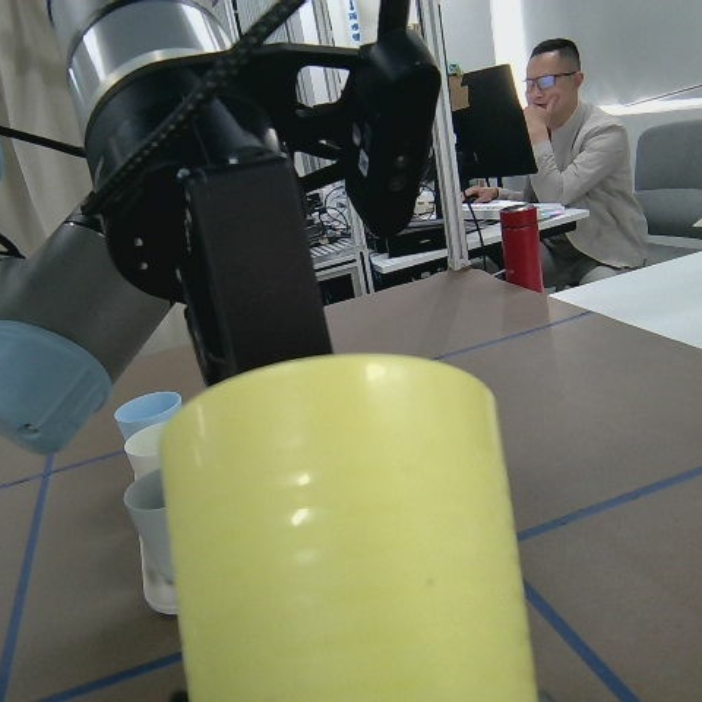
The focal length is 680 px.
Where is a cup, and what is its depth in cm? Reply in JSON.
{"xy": [345, 552], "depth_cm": 10.3}
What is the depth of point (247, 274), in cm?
18.3
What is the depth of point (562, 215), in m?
2.153
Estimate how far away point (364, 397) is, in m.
0.110
